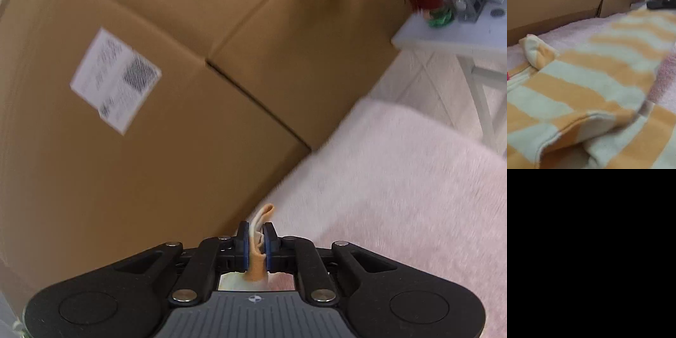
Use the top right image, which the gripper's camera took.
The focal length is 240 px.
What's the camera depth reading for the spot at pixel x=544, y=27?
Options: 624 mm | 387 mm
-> 387 mm
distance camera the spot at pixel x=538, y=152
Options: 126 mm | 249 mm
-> 126 mm
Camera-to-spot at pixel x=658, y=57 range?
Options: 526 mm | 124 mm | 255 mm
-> 255 mm
